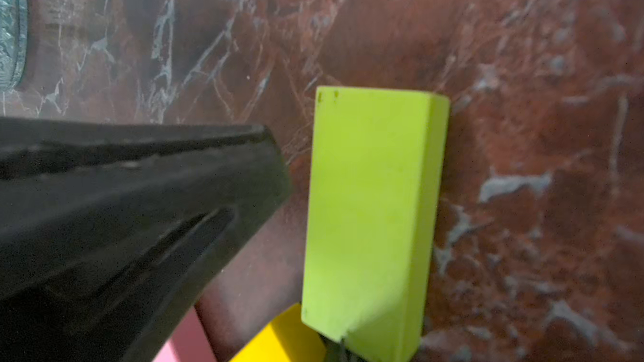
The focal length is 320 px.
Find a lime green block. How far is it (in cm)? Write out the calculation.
Location: (380, 131)
Edges: (362, 356), (383, 89)
Size in the image = sqrt((383 - 362)**2 + (356 - 89)**2) = 268 px
True size ~ 6.0 cm
Distance = focal length * true size / size in the image = 320 * 6.0 / 268 = 7.2 cm
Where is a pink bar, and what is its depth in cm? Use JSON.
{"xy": [186, 360], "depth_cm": 13.2}
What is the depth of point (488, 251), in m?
0.076
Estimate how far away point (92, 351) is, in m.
0.073
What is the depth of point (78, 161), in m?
0.063
